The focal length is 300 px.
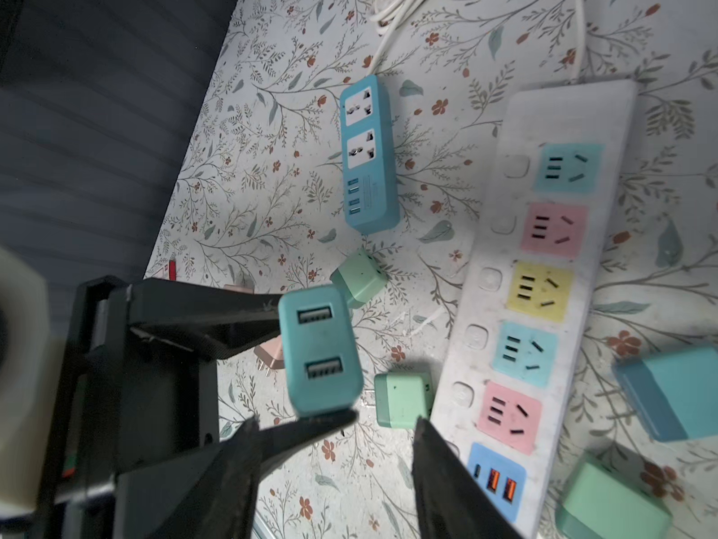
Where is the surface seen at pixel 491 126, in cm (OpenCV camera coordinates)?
(12.1, -12.3, 28.5)

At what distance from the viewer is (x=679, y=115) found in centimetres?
22.3

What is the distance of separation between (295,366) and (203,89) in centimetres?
71.0

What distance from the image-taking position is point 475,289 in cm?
24.2

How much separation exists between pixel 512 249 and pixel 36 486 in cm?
27.1

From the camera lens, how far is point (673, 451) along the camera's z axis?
0.20 m

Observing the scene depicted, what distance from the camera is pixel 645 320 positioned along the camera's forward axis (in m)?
0.21

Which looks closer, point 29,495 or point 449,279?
point 29,495

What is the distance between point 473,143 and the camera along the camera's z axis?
29.2 cm

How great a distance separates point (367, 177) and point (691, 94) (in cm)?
23.7

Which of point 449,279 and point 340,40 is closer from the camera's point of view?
point 449,279

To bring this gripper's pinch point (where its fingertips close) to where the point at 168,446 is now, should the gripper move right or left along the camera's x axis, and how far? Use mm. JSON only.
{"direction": "left", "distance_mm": 71}

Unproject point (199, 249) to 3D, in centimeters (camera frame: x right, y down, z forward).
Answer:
(-27.9, -3.2, 50.4)

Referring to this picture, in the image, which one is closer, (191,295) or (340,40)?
(191,295)

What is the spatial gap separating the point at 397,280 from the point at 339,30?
1.123 feet

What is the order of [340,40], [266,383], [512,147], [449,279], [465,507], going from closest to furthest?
1. [465,507]
2. [512,147]
3. [449,279]
4. [266,383]
5. [340,40]

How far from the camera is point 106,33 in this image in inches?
18.30

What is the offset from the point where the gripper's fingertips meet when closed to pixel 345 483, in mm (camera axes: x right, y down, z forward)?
(-6, 149, 207)

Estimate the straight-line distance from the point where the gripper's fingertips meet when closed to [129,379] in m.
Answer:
0.08

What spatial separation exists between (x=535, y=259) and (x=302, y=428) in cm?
19.6

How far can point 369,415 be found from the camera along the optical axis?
0.987 feet

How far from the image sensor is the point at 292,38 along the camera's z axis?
0.46 meters

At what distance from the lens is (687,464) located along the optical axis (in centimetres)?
19.8

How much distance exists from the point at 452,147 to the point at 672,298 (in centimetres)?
19.3

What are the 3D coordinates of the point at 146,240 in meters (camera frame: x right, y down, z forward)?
(-0.451, -0.057, 0.605)

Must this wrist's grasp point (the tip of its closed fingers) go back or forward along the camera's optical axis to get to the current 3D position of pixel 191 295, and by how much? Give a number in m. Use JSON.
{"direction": "forward", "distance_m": 0.028}

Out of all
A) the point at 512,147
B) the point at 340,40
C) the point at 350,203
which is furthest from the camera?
the point at 340,40
